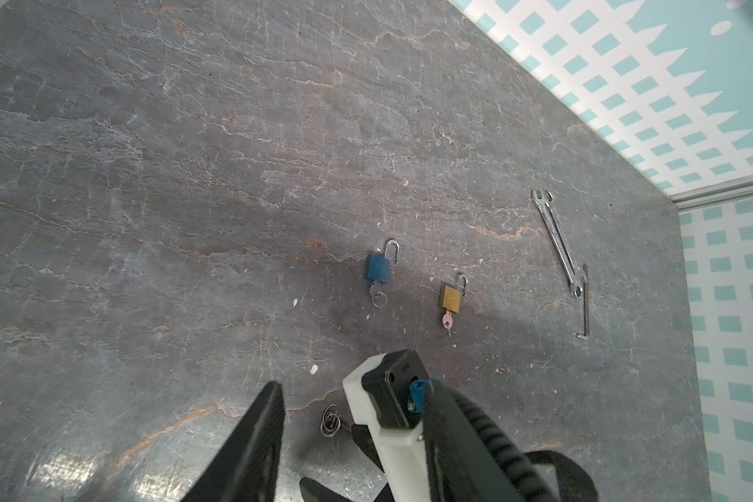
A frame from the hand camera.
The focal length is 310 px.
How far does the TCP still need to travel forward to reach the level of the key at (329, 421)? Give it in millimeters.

That'd be 117 mm.

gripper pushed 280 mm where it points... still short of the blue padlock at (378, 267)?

No.

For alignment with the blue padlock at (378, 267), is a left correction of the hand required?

No.

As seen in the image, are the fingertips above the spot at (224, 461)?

Yes.

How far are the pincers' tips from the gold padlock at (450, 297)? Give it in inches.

Something like 11.7 in.

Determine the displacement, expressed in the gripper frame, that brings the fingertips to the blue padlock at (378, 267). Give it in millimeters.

The gripper should go 33 mm right, 101 mm down and 215 mm forward.

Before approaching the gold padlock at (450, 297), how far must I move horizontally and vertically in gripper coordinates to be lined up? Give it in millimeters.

You'd move 121 mm right and 149 mm down.

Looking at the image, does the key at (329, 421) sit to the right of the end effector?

No.

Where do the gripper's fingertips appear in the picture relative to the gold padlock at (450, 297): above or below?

The gripper's fingertips appear below the gold padlock at (450, 297) in the picture.

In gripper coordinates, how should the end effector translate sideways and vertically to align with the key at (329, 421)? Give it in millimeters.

To line the gripper up with the key at (329, 421) in its own frame, it should move 17 mm left and 191 mm down.

